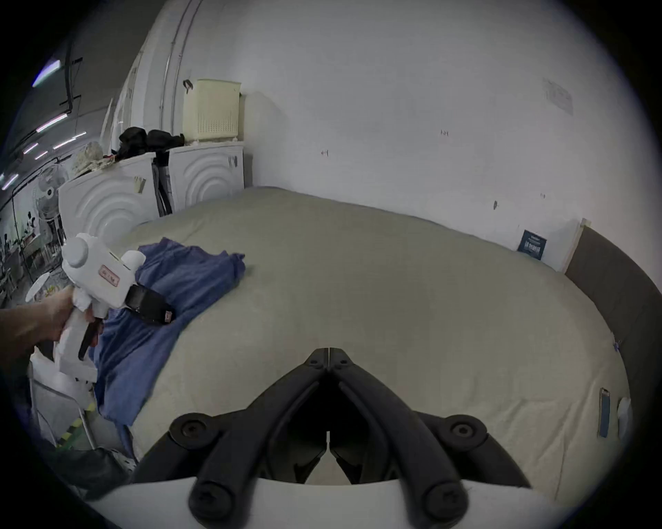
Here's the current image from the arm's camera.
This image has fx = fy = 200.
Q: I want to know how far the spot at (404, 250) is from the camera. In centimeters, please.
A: 54.0 centimeters.
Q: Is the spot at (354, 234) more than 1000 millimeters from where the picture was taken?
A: No.
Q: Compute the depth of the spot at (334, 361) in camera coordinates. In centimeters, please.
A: 9.3 centimeters.
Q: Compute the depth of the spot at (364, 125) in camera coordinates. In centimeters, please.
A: 85.8 centimeters.
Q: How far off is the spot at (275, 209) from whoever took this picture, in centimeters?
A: 77.8 centimeters.
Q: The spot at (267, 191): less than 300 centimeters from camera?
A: Yes.
